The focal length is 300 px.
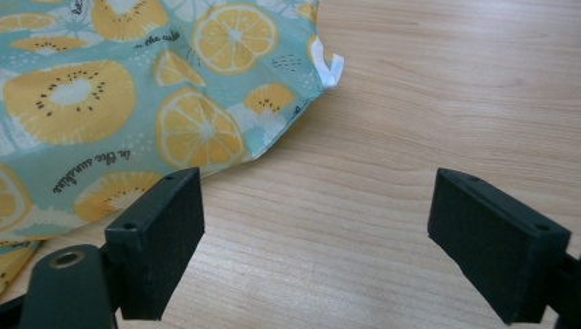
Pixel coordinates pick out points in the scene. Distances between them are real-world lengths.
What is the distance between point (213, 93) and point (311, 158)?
0.07 meters

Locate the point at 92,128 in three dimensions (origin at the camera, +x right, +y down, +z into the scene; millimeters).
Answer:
(-96, -18, 144)

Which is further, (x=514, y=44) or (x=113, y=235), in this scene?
(x=514, y=44)

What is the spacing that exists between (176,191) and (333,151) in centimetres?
11.8

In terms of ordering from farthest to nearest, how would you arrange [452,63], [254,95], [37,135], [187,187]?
[452,63] > [254,95] > [37,135] > [187,187]

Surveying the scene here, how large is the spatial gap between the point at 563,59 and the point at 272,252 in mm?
251

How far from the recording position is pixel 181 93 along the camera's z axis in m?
0.16

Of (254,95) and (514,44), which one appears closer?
(254,95)

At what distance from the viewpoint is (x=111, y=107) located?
0.15 meters

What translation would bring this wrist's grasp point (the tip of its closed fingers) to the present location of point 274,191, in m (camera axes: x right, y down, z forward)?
(-0.017, 0.009, 0.055)

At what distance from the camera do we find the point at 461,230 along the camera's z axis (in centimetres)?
8.1

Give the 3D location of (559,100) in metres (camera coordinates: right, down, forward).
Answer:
(0.177, -0.042, 0.194)

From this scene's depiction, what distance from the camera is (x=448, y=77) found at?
0.697 feet

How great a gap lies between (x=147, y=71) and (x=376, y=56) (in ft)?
0.54

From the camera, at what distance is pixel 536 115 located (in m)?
0.19

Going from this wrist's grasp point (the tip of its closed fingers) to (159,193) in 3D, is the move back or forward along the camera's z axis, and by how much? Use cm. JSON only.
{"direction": "back", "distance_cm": 3.4}

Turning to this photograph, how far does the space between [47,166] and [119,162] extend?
0.03 metres

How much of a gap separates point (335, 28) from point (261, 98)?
0.12 meters

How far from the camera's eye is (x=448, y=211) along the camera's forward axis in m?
0.09

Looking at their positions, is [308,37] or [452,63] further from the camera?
[452,63]

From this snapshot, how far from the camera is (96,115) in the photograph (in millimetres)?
146

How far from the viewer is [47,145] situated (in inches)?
5.37

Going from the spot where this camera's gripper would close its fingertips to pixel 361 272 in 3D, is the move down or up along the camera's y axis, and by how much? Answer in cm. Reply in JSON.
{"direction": "down", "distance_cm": 4.4}

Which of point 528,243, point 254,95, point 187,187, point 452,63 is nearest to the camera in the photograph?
point 528,243

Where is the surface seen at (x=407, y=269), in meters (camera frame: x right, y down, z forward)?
(0.055, 0.049, 0.139)

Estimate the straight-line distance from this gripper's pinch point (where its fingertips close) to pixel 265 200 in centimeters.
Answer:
5.8

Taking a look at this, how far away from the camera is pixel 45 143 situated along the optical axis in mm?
136
